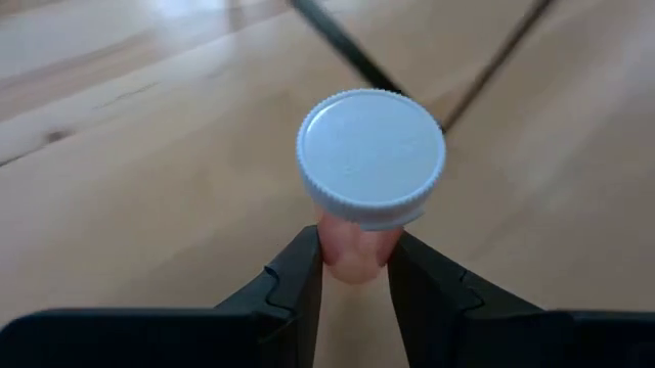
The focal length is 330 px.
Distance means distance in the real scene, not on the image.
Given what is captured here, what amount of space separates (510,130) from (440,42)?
0.062m

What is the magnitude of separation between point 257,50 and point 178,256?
0.339ft

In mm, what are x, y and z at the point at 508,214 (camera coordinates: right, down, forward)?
(76, 12, 141)

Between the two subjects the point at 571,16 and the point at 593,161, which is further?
the point at 571,16

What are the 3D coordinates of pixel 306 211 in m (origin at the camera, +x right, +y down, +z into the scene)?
(-0.009, 0.010, 0.130)

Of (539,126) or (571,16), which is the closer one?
(539,126)

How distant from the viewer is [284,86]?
15.5cm

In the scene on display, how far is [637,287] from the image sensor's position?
0.134 meters

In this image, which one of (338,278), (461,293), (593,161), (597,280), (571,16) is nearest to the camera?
(461,293)

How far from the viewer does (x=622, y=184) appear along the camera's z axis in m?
0.156

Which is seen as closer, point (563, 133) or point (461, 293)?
point (461, 293)

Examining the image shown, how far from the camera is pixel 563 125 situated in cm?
16.8

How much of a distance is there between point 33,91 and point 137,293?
0.100 m

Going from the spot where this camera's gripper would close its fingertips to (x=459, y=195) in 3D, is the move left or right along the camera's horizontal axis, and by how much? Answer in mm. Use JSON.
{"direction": "right", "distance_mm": 45}

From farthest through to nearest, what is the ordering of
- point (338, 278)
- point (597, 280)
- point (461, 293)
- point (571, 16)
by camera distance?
point (571, 16) > point (597, 280) > point (338, 278) > point (461, 293)

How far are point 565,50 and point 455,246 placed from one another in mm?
150

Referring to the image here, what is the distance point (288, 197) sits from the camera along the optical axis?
131 millimetres

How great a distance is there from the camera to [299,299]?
0.202 feet

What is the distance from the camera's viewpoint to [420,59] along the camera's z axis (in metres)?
0.174

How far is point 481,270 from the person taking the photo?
12.9 cm

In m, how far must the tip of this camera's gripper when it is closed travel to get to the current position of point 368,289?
0.022

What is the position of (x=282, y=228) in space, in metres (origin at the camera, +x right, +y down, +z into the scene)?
(-0.018, 0.016, 0.126)

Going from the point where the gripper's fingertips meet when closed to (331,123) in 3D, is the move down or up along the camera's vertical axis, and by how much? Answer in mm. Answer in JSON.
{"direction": "up", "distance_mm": 31}

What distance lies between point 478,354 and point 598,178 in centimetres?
14.8

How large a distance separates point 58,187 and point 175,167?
0.135 ft

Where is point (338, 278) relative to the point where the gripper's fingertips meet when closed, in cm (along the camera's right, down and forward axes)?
(-0.7, 1.2, 0.2)

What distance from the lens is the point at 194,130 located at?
139 mm
